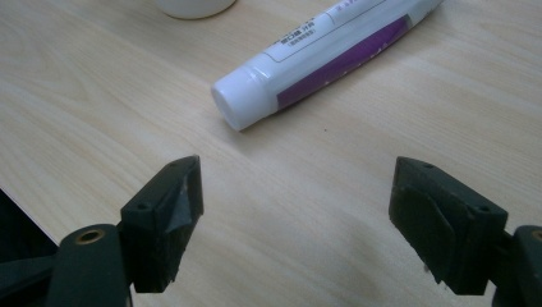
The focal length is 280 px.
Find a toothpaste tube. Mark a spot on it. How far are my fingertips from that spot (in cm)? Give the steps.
Where the fingertips would meet: at (292, 169), depth ≈ 11.2 cm
Toothpaste tube: at (320, 51), depth ≈ 14.6 cm
Forward = object depth − fingertip depth = 14.6 − 11.2 = 3.4 cm
Right of the fingertips ≈ 1.7 cm
Down from the fingertips ≈ -6.0 cm
Total distance = √(forward² + right² + down²) = √(3.4² + 1.7² + (-6.0)²) = 7.1 cm
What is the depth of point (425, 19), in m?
0.19
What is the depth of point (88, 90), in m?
0.18
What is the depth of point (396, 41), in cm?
18.2
